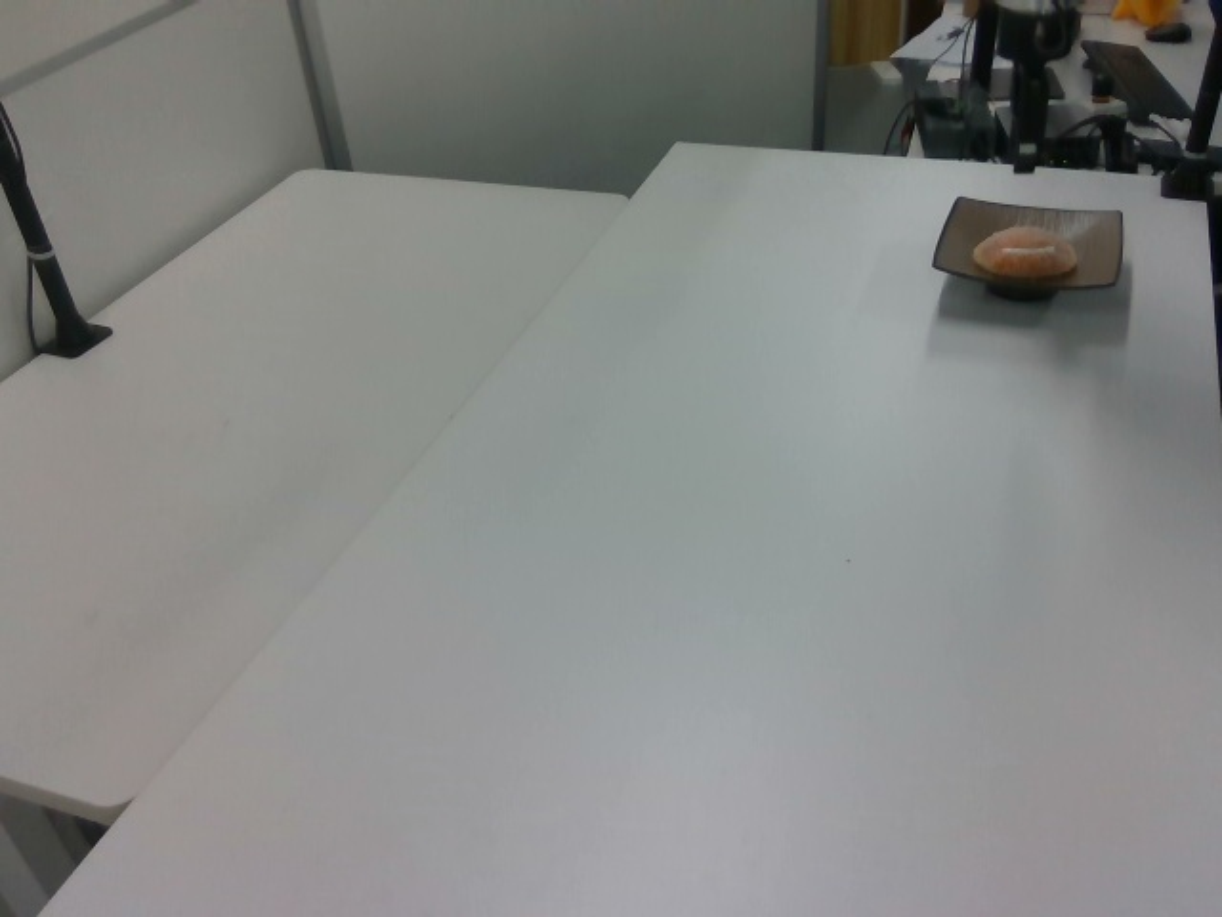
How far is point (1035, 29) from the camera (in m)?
1.19
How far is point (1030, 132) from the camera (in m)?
1.21
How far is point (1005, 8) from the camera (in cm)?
122.3
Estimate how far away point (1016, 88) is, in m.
1.24
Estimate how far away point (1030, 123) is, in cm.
132.0
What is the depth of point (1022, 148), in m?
1.24
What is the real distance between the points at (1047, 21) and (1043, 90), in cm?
6.8
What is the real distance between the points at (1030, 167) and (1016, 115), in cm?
5.7
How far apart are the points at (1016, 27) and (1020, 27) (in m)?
0.005
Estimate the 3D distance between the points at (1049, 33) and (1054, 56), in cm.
2.6
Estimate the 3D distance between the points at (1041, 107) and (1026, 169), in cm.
7.4
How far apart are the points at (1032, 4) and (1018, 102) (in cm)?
10.2
